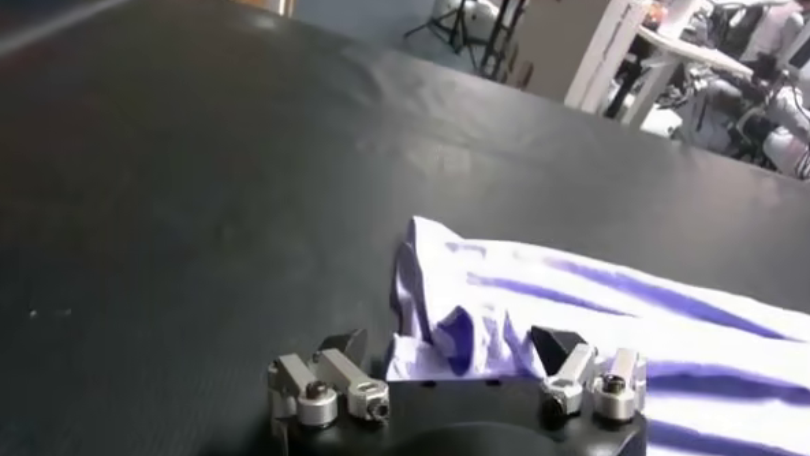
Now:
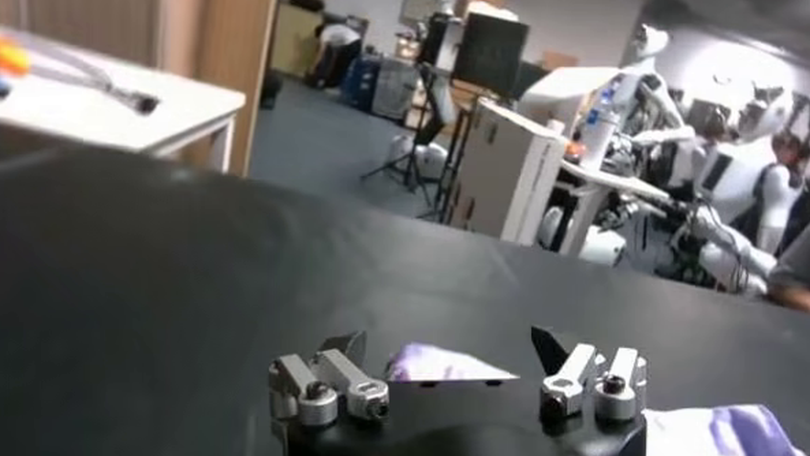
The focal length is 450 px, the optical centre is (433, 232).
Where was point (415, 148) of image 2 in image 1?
[464, 2]
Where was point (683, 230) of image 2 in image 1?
[755, 111]
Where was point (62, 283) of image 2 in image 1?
[194, 128]
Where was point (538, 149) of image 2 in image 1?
[617, 9]
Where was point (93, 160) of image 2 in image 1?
[178, 0]
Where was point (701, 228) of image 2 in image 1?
[778, 111]
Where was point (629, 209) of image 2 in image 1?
[696, 85]
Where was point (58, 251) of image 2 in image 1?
[180, 97]
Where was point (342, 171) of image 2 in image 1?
[385, 26]
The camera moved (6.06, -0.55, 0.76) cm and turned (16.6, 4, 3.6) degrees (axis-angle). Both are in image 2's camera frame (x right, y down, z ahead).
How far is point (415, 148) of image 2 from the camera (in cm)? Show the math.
Same point in image 1: (464, 2)
Lens distortion: small
Corrected for the turn = (464, 2) rotated by (-16.6, -4, -3.6) degrees = (422, 149)
Disparity in x = 422 - 415 = 7 px, too small to triangulate
Depth by eye ≈ 365.5 cm
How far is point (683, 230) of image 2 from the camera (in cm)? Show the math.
Same point in image 1: (755, 111)
Lens distortion: small
Corrected for the turn = (755, 111) rotated by (-16.6, -4, -3.6) degrees = (695, 229)
Disparity in x = 695 - 683 = 12 px
Pixels from centre = 695 - 433 = 262 px
Depth = (focal length × move right - pixels from centre × move ahead) / disparity = (450 × 6.06 - 262 × 0.76) / 12 = (2727 - 199.12) / 12 = 2527.88 / 12 = 210.7 cm
